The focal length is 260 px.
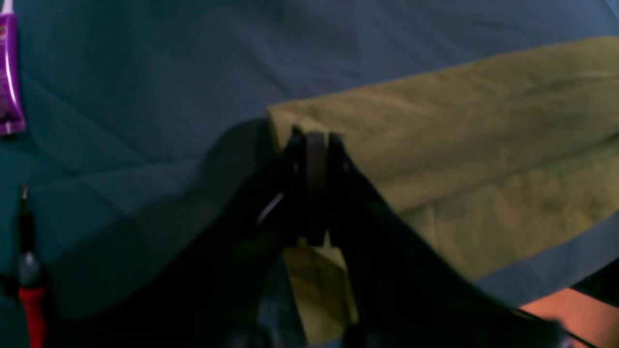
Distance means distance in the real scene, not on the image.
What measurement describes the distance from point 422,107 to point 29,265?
0.842 ft

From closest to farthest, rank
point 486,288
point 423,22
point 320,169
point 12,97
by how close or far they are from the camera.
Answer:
point 320,169 < point 12,97 < point 423,22 < point 486,288

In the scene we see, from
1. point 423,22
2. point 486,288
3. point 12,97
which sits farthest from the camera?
point 486,288

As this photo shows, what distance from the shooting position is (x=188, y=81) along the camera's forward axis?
158 millimetres

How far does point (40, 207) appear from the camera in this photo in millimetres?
151

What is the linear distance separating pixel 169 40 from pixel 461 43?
19.3cm

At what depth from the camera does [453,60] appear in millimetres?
184

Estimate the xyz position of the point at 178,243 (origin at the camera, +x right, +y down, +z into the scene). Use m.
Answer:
(-0.086, 0.042, 0.166)

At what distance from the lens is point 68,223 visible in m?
0.155

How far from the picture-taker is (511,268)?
0.690 feet

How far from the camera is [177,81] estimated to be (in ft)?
0.514

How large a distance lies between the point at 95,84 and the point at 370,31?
170 millimetres

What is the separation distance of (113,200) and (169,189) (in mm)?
33

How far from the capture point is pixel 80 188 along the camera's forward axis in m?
0.154

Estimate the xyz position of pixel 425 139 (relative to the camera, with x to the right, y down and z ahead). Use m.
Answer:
(0.073, -0.024, 0.173)

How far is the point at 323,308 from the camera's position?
181 millimetres

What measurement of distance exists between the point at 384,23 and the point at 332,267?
166 mm

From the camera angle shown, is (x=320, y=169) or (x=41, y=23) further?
(x=41, y=23)

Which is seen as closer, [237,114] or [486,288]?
[237,114]

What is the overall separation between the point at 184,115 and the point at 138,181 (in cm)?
4.9

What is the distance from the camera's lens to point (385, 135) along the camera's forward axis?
0.553 feet

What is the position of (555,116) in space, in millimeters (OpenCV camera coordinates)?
(174, -43, 187)

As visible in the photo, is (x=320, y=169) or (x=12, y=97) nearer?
(x=320, y=169)
